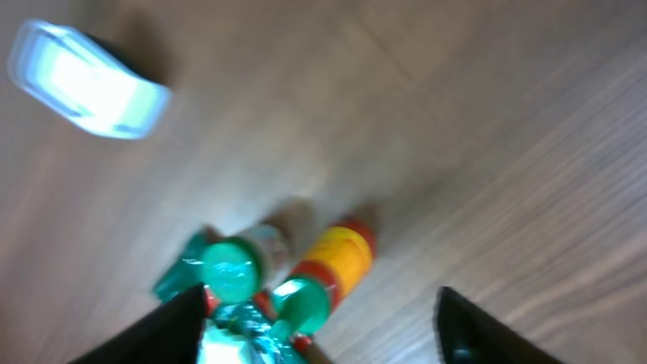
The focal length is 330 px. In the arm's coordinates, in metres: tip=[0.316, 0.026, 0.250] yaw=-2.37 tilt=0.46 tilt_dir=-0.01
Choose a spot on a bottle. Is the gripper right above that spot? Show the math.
Bottle: pixel (334, 267)
Where the gripper would land: (405, 190)
Offset right in the image ≈ -0.045 m
Offset up in the image ≈ -0.052 m
Image right, in the arm's axes = (cos(yaw), sin(yaw)) = (cos(-2.37), sin(-2.37)) = (-0.717, -0.697)
Image up, in the arm's axes = (-sin(yaw), cos(yaw)) = (0.697, -0.717)
Move = offset right × image right + offset up × image up = -0.045 × (-0.717, -0.697) + (-0.052) × (0.697, -0.717) = (-0.004, 0.069) m
Target = tip + move = (0.316, 0.026) + (-0.004, 0.069) = (0.312, 0.095) m
Length of the move = √((-0.004)² + 0.069²) = 0.069 m
Lined up (within 0.02 m)? 0.069 ≥ 0.02, so no
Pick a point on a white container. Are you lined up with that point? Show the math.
White container: pixel (68, 72)
Where the gripper would land: (405, 190)
Offset right in the image ≈ -0.377 m
Offset up in the image ≈ 0.129 m
Image right, in the arm's axes = (cos(yaw), sin(yaw)) = (cos(-2.37), sin(-2.37)) = (-0.717, -0.697)
Image up, in the arm's axes = (-sin(yaw), cos(yaw)) = (0.697, -0.717)
Move = offset right × image right + offset up × image up = -0.377 × (-0.717, -0.697) + 0.129 × (0.697, -0.717) = (0.360, 0.170) m
Target = tip + move = (0.316, 0.026) + (0.360, 0.170) = (0.676, 0.196) m
Length of the move = √(0.360² + 0.170²) = 0.398 m
Lined up (within 0.02 m)? 0.398 ≥ 0.02, so no
